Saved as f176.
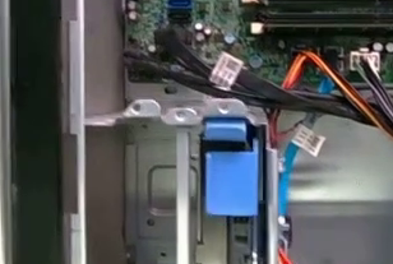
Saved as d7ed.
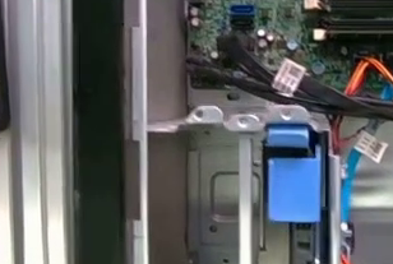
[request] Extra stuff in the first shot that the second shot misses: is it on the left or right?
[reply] right
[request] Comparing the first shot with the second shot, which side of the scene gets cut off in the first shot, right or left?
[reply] left
